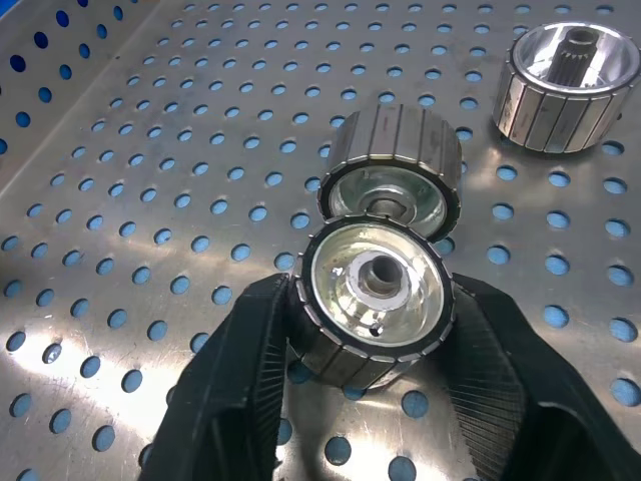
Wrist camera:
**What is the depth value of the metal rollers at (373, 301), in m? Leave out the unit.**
0.088

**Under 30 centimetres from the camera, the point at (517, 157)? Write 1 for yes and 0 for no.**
1

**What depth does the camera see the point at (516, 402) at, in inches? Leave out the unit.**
2.5

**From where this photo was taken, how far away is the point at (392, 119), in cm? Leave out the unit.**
10.7

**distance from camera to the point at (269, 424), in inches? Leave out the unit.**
2.9

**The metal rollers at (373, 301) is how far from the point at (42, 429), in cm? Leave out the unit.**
10.1

